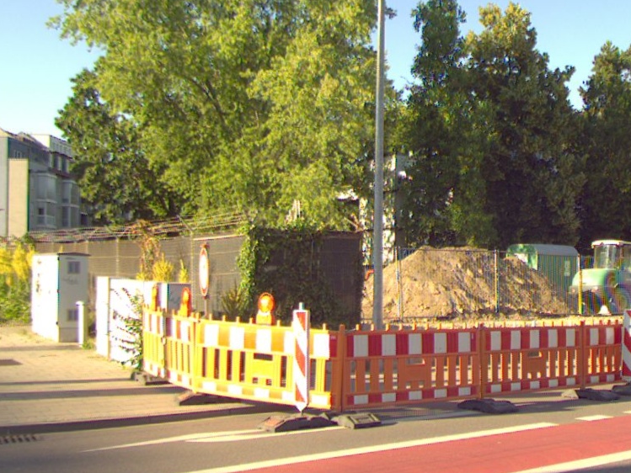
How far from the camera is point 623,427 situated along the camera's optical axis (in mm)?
8714

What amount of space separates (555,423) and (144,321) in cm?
642

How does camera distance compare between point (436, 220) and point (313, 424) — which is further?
point (436, 220)

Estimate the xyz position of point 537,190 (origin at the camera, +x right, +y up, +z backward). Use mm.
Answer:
(13597, 2708, -49960)

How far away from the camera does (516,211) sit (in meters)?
50.6

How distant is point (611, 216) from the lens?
49786 millimetres

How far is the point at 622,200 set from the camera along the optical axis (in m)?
50.4

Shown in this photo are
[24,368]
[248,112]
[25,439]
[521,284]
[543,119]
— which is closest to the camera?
[25,439]

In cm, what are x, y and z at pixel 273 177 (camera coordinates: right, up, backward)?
(-203, 287, -4327)

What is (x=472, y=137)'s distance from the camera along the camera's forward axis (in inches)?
1886

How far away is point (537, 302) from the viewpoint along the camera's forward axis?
82.4 ft

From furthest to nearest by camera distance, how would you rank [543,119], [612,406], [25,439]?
[543,119] → [612,406] → [25,439]

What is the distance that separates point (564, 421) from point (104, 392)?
19.7ft

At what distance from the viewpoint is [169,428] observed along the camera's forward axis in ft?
31.0

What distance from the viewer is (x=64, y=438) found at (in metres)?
8.82

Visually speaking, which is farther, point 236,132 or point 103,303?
point 236,132

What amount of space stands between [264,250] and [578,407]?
710 cm

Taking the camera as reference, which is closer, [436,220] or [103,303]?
[103,303]

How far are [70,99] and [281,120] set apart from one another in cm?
1822

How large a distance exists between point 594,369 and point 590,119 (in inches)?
1704

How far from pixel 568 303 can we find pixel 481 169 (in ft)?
92.2

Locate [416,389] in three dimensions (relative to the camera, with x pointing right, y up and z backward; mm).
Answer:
(1283, -1843, -10352)

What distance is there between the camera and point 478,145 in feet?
151
